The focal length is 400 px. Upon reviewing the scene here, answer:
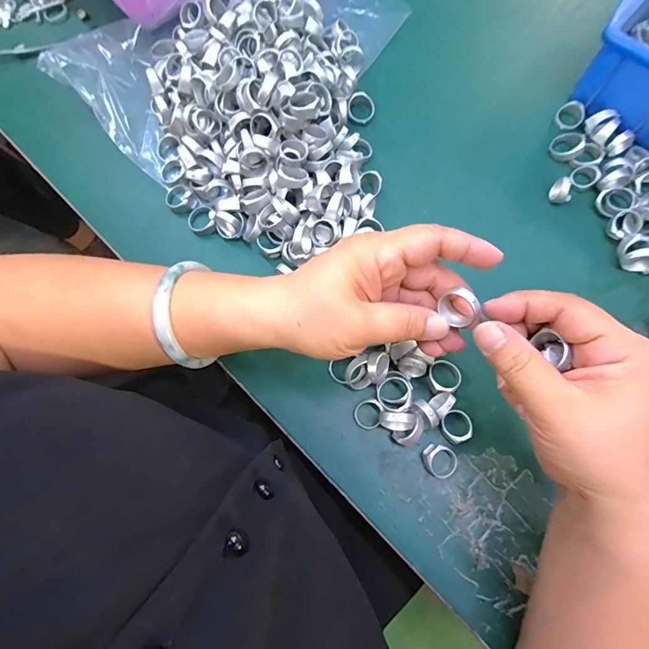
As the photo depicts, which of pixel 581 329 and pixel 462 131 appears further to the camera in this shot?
pixel 462 131

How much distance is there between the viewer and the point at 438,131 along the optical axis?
384 mm

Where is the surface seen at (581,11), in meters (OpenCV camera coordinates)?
(0.268, -0.327, 0.413)

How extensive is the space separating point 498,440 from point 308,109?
29.1 centimetres

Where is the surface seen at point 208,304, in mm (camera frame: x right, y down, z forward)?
(-67, -12, 228)

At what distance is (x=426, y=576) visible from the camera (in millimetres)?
270

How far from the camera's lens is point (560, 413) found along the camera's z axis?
18.4 cm

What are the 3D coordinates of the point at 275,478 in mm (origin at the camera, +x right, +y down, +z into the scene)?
(-29, 93, 239)

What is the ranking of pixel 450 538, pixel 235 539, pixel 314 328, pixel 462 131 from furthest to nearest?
pixel 462 131 > pixel 450 538 > pixel 314 328 > pixel 235 539

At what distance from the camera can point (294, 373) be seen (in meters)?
0.310

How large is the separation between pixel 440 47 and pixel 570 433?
403mm

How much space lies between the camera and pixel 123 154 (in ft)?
1.174

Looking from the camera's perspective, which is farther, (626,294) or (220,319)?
(626,294)

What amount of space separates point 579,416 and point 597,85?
1.068 ft

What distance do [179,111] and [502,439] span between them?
37.2cm

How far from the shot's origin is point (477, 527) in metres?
0.276

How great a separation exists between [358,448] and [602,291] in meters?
0.235

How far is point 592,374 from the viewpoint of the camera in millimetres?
187

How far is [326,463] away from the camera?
29.1 centimetres

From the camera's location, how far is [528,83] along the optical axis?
0.395m

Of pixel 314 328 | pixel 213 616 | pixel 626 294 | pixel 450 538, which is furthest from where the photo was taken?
pixel 626 294

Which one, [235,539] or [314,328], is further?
[314,328]

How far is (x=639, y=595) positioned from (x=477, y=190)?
0.999 feet
